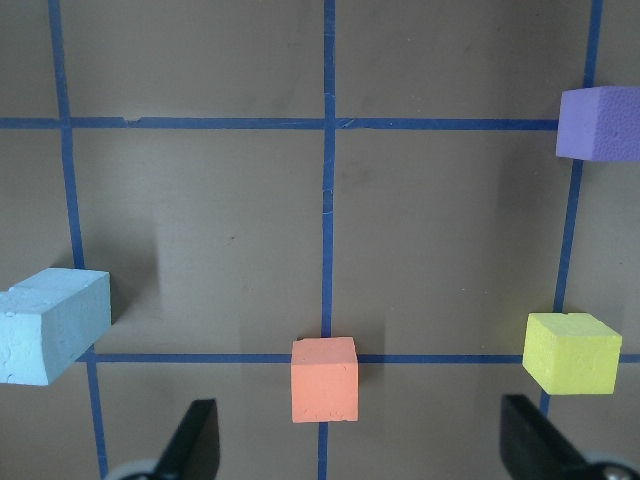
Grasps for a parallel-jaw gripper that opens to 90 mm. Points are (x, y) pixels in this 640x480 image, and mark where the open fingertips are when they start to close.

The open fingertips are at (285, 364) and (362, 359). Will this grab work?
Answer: Yes

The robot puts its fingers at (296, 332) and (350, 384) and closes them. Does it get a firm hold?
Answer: No

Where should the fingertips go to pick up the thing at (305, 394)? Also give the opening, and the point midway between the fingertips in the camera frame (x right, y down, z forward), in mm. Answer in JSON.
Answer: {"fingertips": [[282, 377], [365, 375]], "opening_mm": 81, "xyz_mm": [2, 133, 455]}

